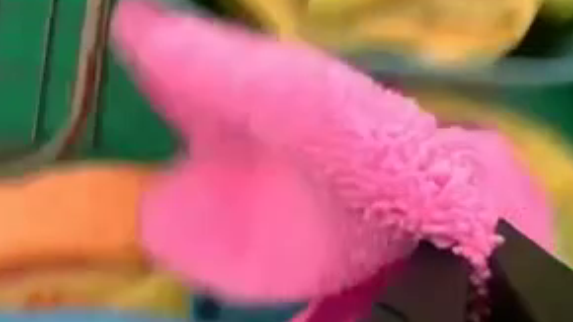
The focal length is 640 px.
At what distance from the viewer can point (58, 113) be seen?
0.316 metres

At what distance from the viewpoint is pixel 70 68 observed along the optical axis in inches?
12.54

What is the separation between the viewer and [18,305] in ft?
0.857

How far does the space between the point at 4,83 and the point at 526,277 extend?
291mm

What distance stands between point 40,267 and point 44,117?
0.078m

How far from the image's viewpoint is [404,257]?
0.308 ft

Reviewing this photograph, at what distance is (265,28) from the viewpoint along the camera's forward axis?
0.803ft

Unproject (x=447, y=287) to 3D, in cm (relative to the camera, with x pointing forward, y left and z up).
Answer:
(7.7, -2.0, -1.5)

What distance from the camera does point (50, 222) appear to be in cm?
27.0

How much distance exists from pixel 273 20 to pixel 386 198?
0.517 feet

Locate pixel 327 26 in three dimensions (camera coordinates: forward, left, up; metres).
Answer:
(0.237, -0.015, 0.049)

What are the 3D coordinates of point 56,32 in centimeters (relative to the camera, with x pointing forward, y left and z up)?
(32.0, 10.4, 6.0)

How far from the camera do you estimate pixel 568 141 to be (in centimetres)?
30.9

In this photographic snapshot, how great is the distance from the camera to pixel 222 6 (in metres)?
0.256

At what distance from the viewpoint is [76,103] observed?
1.036 ft
